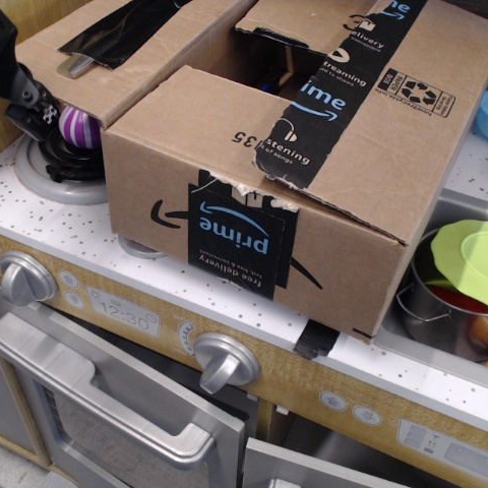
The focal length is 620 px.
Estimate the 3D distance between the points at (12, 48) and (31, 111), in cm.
3.9
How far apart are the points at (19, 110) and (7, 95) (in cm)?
1.5
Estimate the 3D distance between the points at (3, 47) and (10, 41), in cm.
0.6
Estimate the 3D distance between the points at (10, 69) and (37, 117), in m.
0.03
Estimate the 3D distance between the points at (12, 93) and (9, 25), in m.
0.04
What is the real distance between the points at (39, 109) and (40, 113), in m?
0.003
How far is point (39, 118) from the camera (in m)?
0.40
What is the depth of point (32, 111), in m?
0.39
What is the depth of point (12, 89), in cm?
37.4
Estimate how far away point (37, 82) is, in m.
0.39
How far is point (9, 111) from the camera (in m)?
0.39
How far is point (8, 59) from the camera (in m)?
0.38
